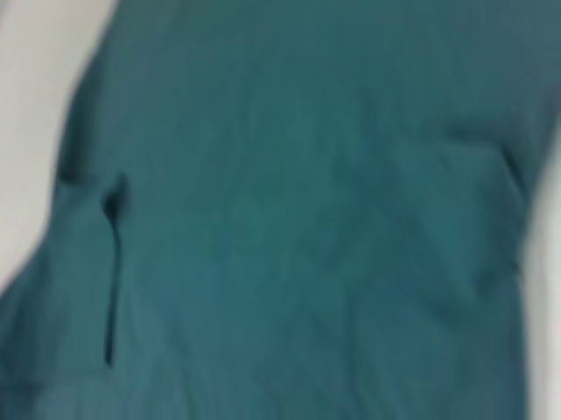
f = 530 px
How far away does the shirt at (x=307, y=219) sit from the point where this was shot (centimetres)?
34.8 centimetres

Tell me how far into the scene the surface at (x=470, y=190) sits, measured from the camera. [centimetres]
28.6 centimetres

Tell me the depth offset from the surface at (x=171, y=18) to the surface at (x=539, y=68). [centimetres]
-25.8 centimetres

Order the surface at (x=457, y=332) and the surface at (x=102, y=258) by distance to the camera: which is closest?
the surface at (x=457, y=332)

